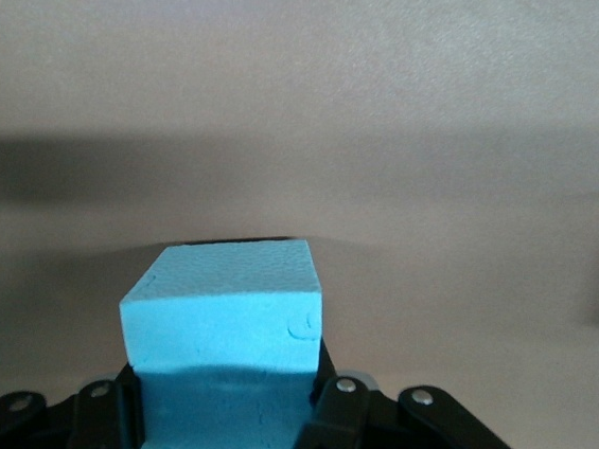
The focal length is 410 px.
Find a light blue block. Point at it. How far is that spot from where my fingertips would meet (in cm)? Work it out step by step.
Where the fingertips would meet: pixel (235, 345), depth: about 16.4 cm
Light blue block: pixel (221, 319), depth: about 11.2 cm
Ahead = object depth - fingertip depth = 11.2 - 16.4 = -5.2 cm
Right of the fingertips: about 0.0 cm
Down from the fingertips: about -2.6 cm
Straight-line distance = sqrt(ahead^2 + right^2 + down^2) = sqrt((-5.2)^2 + 0.0^2 + (-2.6)^2) = 5.8 cm
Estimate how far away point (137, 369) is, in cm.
12.4
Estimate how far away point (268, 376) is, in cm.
11.4
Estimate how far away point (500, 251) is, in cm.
18.0
